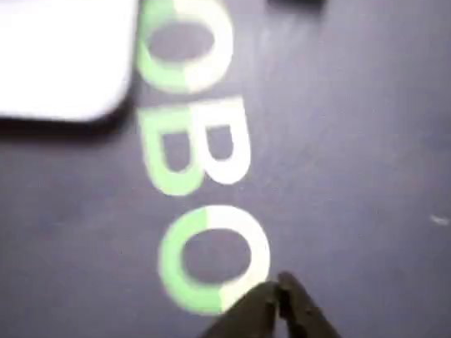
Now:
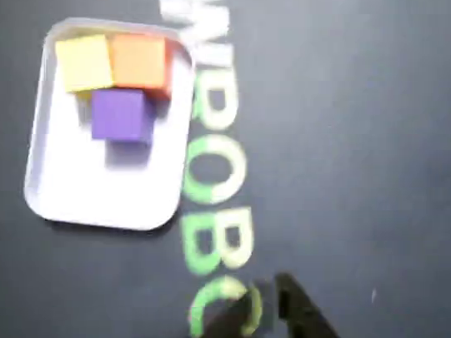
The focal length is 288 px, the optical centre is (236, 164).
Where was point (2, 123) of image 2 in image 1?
out of view
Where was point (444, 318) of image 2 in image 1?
out of view
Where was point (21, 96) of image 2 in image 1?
out of view
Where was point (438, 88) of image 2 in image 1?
out of view
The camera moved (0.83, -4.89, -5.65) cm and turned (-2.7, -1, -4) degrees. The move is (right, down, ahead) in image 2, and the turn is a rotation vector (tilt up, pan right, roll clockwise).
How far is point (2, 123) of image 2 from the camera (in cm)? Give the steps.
Same point in image 1: out of view, so can't triangulate
Estimated depth ≈ 15.7 cm
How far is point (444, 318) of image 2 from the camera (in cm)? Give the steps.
Same point in image 1: out of view, so can't triangulate
Estimated depth ≈ 17.3 cm
